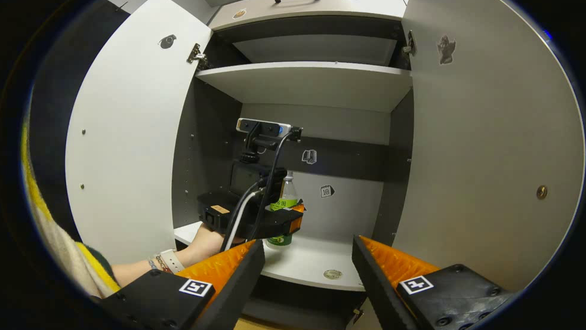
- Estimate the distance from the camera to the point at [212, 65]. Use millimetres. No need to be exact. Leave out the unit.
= 409
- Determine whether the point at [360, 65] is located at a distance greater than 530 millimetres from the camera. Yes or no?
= no
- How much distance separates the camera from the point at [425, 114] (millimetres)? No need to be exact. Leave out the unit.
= 207
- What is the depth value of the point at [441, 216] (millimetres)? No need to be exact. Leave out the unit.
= 138
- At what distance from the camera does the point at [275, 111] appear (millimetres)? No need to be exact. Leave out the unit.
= 587
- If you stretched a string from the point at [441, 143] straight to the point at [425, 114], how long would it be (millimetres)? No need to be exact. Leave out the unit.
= 73
